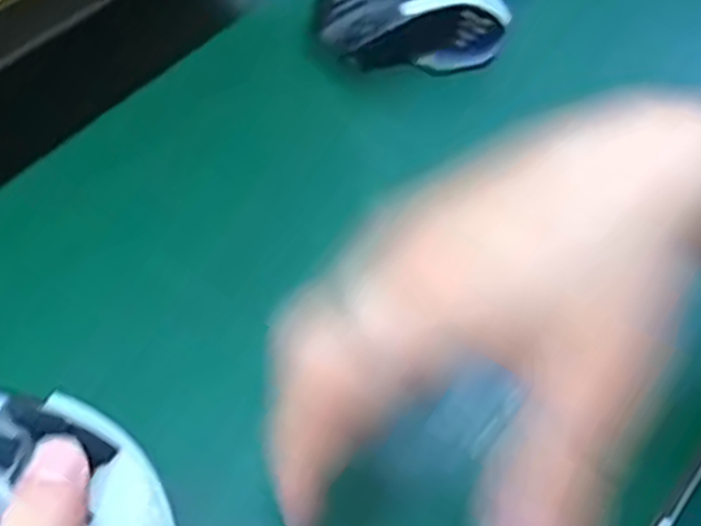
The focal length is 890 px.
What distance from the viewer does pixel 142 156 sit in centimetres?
49.2

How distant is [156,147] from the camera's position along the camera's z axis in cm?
49.7

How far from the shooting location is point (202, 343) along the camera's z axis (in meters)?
0.492

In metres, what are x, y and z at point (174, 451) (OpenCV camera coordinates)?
(-0.098, 0.104, 0.480)

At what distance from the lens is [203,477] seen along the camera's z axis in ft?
1.578

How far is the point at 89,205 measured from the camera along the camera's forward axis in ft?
1.565

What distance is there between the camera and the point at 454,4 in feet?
1.631

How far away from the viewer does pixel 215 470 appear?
48.4 cm

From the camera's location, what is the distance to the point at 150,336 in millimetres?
485

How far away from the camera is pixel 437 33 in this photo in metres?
0.499
